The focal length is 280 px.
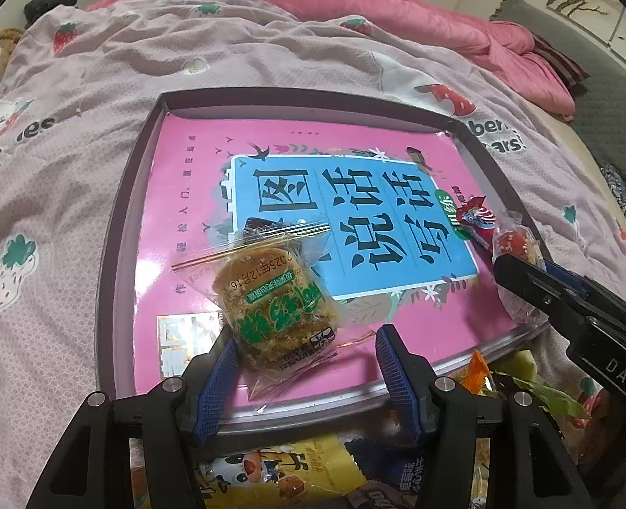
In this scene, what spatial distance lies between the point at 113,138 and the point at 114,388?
0.19 meters

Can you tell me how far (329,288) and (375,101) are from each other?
0.19 metres

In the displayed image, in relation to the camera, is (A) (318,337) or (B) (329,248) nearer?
(A) (318,337)

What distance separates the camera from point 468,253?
18.7cm

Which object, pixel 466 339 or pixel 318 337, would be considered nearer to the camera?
pixel 318 337

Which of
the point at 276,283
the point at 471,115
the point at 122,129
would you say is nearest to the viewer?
the point at 276,283

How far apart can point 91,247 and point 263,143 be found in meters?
0.14

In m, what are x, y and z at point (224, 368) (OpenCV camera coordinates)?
(-0.031, 0.040, 0.088)

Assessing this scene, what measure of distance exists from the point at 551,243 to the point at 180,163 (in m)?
0.38

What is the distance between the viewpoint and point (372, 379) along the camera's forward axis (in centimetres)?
12.8

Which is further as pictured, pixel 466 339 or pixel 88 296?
pixel 466 339

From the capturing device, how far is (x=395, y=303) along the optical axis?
0.500 feet

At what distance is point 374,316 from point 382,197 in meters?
0.09

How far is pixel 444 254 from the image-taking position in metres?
0.18

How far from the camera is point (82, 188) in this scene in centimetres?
13.6

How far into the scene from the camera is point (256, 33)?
30.1 cm

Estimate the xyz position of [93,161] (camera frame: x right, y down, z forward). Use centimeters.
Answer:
(-15.8, -6.8, 14.5)

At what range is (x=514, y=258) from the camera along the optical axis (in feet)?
0.40

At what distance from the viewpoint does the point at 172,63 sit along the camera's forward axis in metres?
0.23

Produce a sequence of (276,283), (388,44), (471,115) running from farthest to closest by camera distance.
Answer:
(388,44), (471,115), (276,283)

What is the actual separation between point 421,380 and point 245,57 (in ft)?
1.14

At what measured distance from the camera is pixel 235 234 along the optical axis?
154mm

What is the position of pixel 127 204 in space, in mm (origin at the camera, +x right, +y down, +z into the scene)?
(-102, -28, 127)
